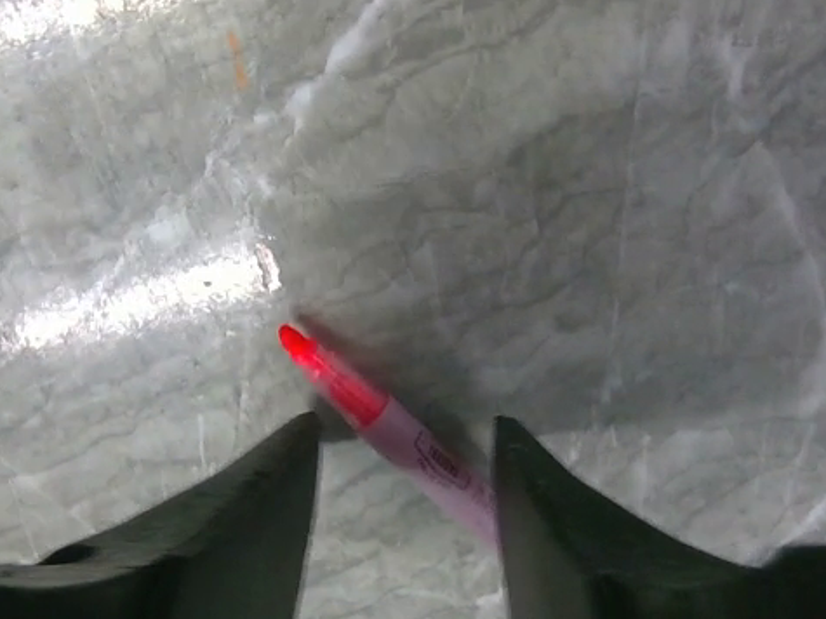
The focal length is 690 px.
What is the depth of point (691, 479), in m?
0.161
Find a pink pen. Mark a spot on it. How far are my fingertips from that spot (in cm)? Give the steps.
Where the fingertips would meet: at (402, 432), depth ≈ 14.9 cm
Pink pen: at (376, 416), depth ≈ 14.3 cm
Forward = object depth - fingertip depth = 14.3 - 14.9 = -0.6 cm
Right of the fingertips ≈ -0.5 cm
Down from the fingertips ≈ -0.4 cm
Straight-line distance = √(forward² + right² + down²) = √((-0.6)² + (-0.5)² + (-0.4)²) = 0.9 cm
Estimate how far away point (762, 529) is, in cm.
17.0
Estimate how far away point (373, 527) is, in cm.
16.8
